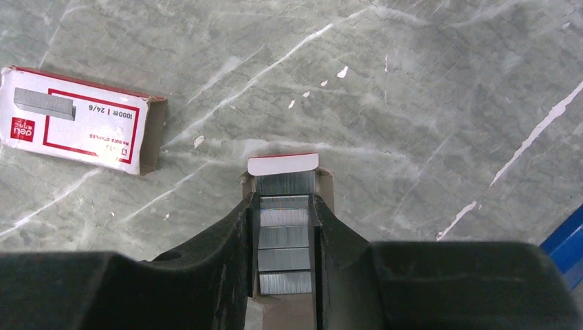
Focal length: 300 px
- Teleop check — nudging the hand 0.011 m forward, would it still be short of the small grey staple strip at x=41, y=103?
- yep
- Quick one: is the red-and-white box at x=100, y=130 leftward of the tool tip?
- yep
- so is the small grey staple strip at x=41, y=103 left of the tool tip or what
- yep
- Is the red-and-white box at x=100, y=130 beyond where the jaws end up after a 0.048 m advance along their pointing direction?
- nope
